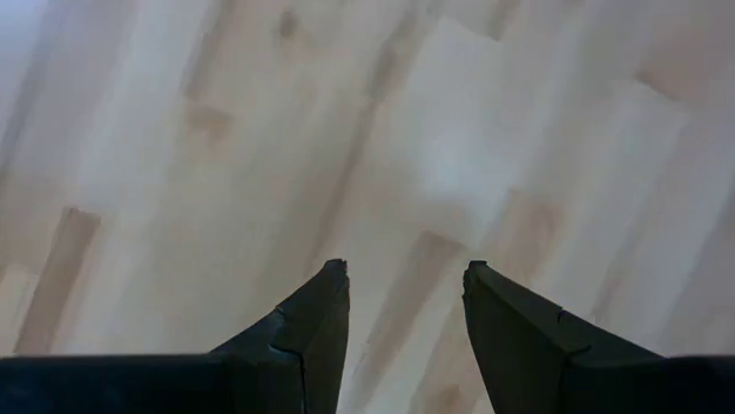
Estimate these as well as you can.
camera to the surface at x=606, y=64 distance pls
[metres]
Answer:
Roughly 0.239 metres from the viewpoint.
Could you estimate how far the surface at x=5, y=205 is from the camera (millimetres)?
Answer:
It's about 254 millimetres away.
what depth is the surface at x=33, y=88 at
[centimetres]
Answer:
I'd estimate 24.9 centimetres.
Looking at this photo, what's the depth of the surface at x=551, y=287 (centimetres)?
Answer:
It's about 24.9 centimetres away.
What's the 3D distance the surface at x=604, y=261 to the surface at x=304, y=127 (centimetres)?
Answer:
The distance is about 21.5 centimetres.
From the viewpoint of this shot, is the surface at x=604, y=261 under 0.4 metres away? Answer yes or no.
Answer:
Yes
